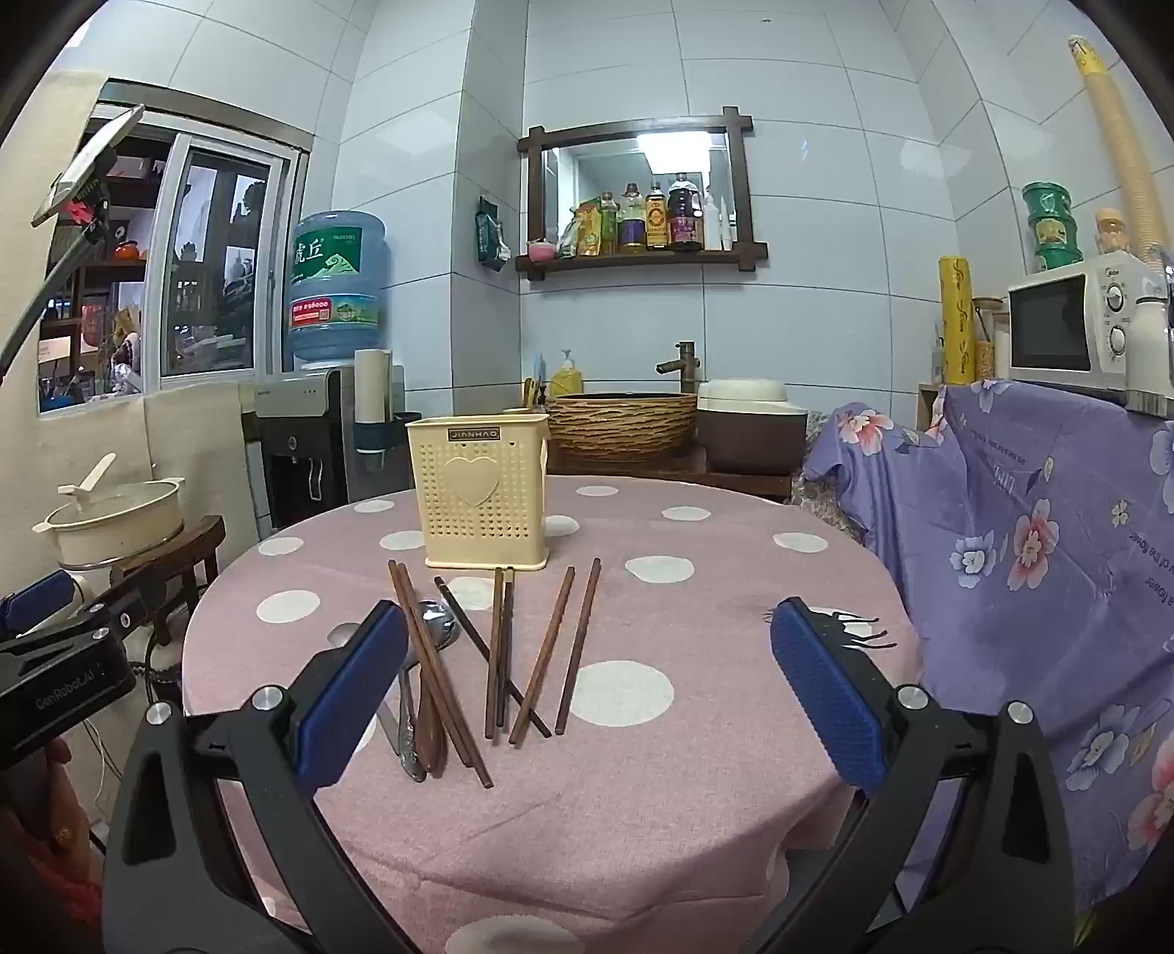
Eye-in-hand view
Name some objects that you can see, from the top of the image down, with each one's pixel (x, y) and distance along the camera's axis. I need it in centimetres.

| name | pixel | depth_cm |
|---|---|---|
| wood framed mirror | [567, 169] | 125.7 |
| blue water bottle | [339, 271] | 88.2 |
| yellow soap bottle | [567, 380] | 133.1 |
| woven brown basin | [630, 427] | 95.1 |
| black water dispenser | [314, 464] | 93.7 |
| beige plastic basket | [480, 480] | 43.6 |
| wooden chopstick | [452, 716] | 22.6 |
| metal spoon | [423, 745] | 19.6 |

